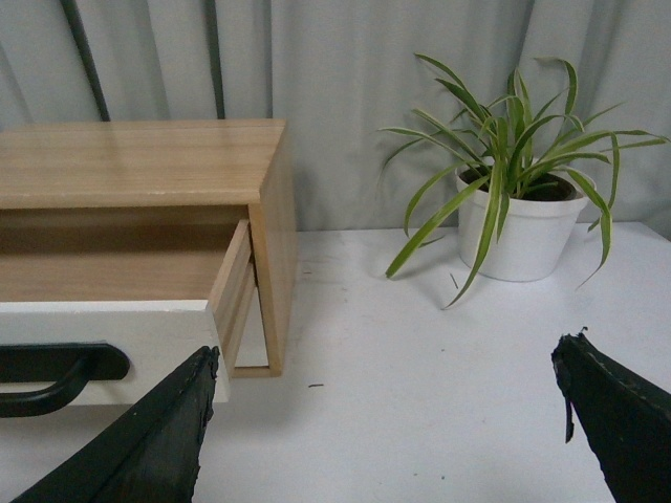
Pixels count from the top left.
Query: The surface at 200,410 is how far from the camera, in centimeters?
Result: That's 9.0 cm.
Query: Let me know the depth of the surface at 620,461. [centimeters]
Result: Looks like 8.1 cm.
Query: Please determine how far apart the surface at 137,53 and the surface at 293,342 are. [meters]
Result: My estimate is 0.429 m.
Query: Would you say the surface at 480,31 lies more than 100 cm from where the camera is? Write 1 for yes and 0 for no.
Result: 0
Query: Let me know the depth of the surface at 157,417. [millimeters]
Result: Somewhere near 74 mm.
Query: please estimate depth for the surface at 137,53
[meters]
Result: Close to 0.546 m.
